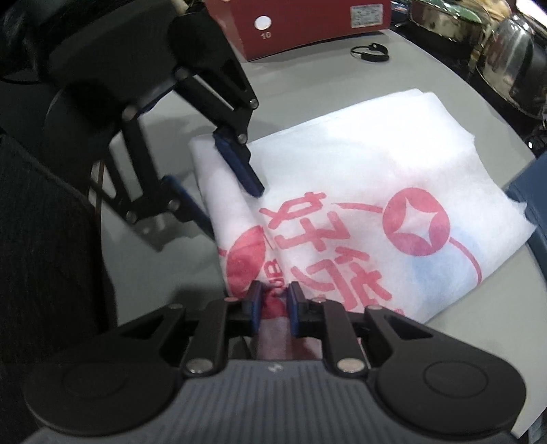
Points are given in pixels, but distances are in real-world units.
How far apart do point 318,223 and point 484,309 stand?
0.152 m

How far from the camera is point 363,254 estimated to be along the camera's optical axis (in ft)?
0.556

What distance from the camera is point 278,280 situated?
0.446 feet

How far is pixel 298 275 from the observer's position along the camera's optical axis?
169 millimetres

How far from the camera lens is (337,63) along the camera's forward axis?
27.0 cm

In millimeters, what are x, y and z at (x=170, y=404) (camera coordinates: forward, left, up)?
(42, 23, -36)

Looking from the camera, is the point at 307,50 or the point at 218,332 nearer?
the point at 218,332

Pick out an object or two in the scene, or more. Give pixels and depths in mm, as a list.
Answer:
- bench [342, 82]: 254 mm

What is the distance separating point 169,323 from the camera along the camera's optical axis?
0.074m

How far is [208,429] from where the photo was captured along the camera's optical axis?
36 mm

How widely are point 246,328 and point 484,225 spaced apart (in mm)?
203

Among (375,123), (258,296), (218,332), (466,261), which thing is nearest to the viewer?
(218,332)

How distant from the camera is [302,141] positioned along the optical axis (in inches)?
8.74

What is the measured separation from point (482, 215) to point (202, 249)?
9.33 inches

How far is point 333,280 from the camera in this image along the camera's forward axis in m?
0.165

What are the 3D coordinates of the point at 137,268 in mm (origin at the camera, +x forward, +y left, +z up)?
(193, 120, -27)

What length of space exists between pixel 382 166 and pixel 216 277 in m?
0.162
